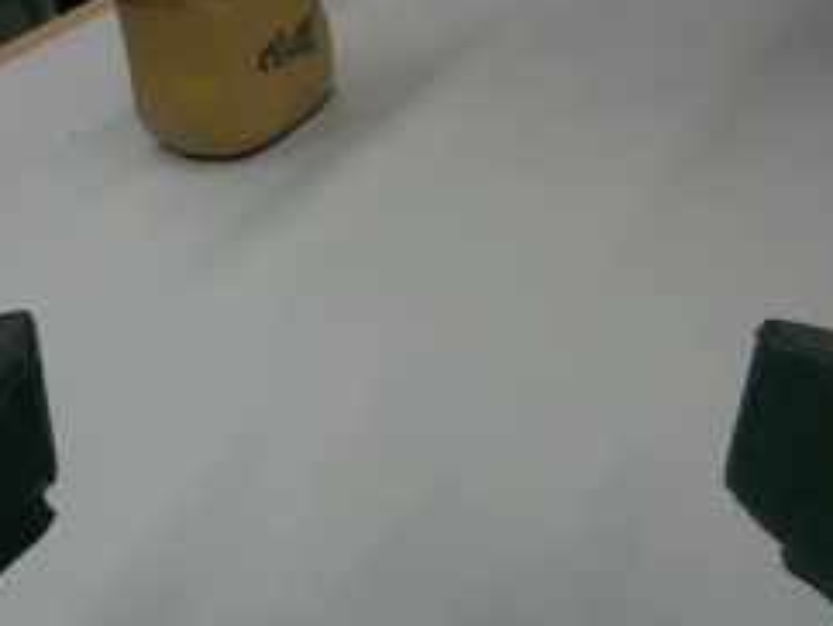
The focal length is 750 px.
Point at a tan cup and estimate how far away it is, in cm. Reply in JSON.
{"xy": [222, 25], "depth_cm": 25.8}
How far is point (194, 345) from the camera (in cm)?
21.7
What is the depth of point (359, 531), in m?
0.163
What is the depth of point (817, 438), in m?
0.079
